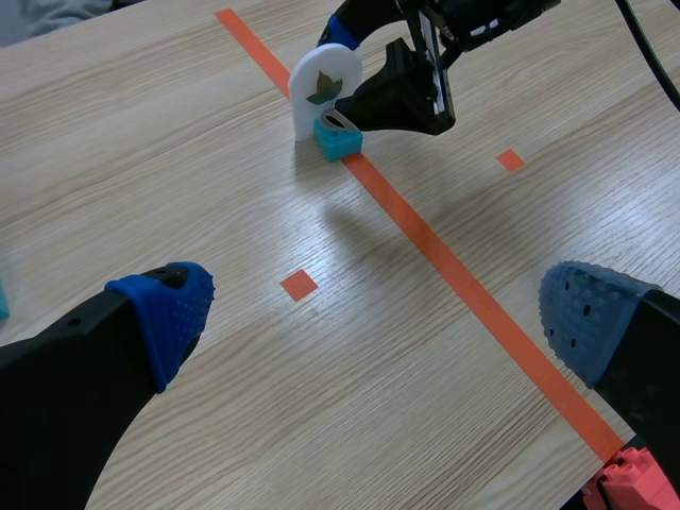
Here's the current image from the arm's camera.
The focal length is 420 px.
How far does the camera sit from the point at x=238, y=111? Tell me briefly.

Somewhere near 37.4cm.

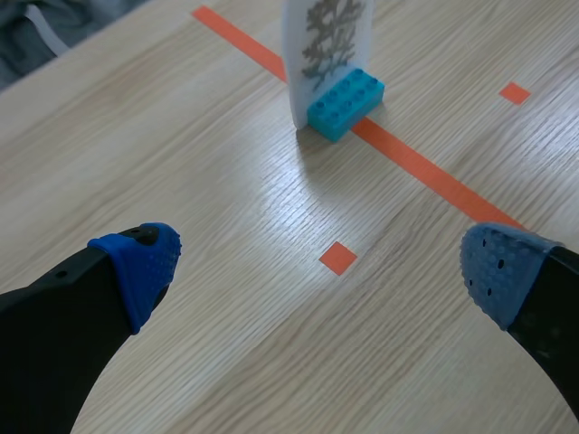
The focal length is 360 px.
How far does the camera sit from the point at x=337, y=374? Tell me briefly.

Somewhere near 22.6cm.

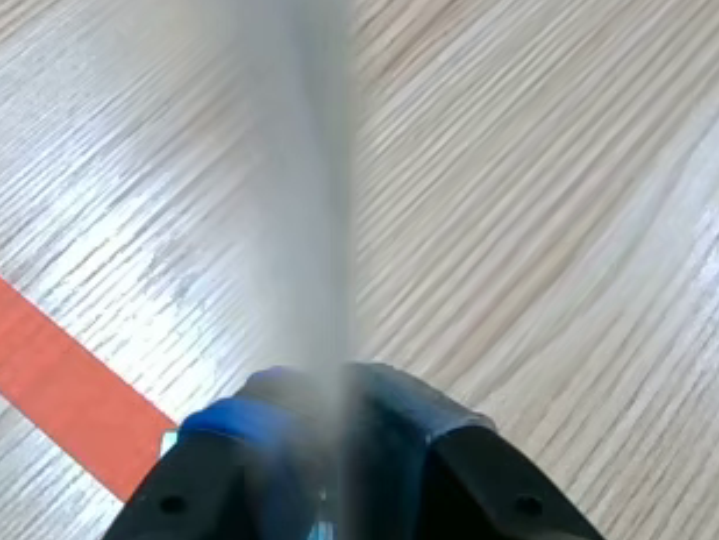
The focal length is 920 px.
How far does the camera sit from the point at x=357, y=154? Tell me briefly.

Somewhere near 23.3cm.

